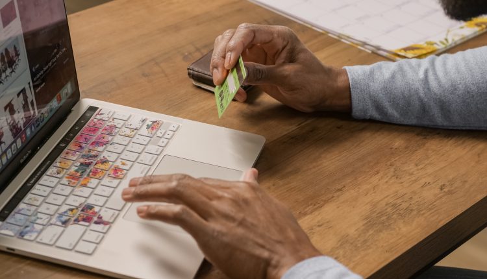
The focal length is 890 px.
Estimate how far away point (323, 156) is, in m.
1.132
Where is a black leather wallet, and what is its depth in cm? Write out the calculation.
Location: (204, 73)
Opposite edges: (189, 65), (246, 90)
Size in pixels = sqrt((246 - 189)**2 + (90 - 65)**2) = 62 px
Real size ~ 8.6 cm
Depth = focal length * real size / size in pixels = 890 * 8.6 / 62 = 123.5 cm
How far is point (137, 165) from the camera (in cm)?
107.6
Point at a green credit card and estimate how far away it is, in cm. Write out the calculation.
Location: (230, 87)
Opposite edges: (218, 117), (243, 60)
Size in pixels = sqrt((243 - 218)**2 + (117 - 60)**2) = 62 px
Real size ~ 7.9 cm
Depth = focal length * real size / size in pixels = 890 * 7.9 / 62 = 113.4 cm
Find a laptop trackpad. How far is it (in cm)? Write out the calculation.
Location: (187, 169)
Opposite edges: (123, 216), (240, 170)
Size in pixels = sqrt((240 - 123)**2 + (216 - 170)**2) = 126 px
Real size ~ 15.3 cm
Depth = focal length * real size / size in pixels = 890 * 15.3 / 126 = 108.1 cm
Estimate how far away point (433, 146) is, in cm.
114.9
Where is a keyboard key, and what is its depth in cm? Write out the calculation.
Location: (117, 192)
Opposite edges: (110, 208), (142, 164)
Size in pixels = sqrt((142 - 110)**2 + (208 - 164)**2) = 54 px
Real size ~ 6.4 cm
Depth = focal length * real size / size in pixels = 890 * 6.4 / 54 = 105.5 cm
